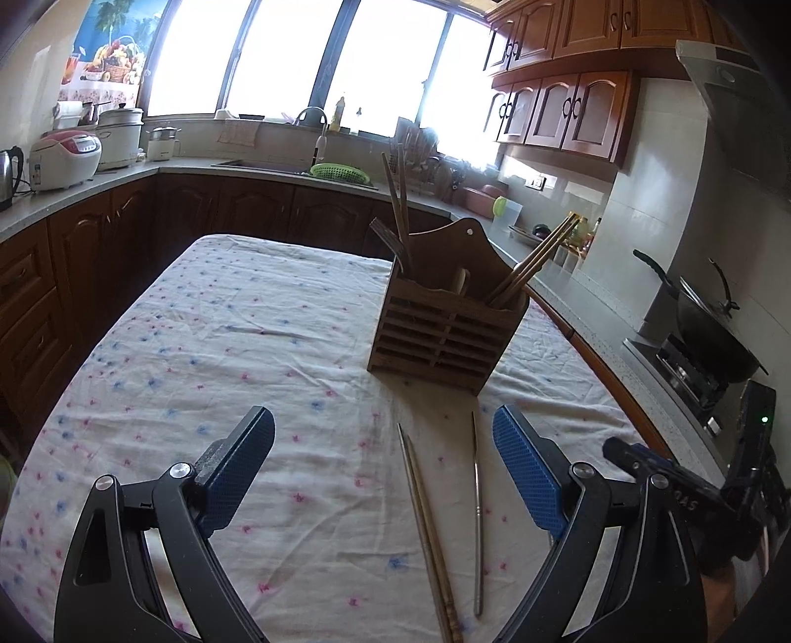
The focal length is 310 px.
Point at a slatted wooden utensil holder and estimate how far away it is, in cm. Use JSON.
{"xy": [440, 336], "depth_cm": 31.5}
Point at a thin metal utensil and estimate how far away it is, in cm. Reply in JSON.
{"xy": [479, 510], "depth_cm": 21.7}
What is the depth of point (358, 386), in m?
0.318
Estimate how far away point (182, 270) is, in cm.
41.4
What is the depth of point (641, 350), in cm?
48.8
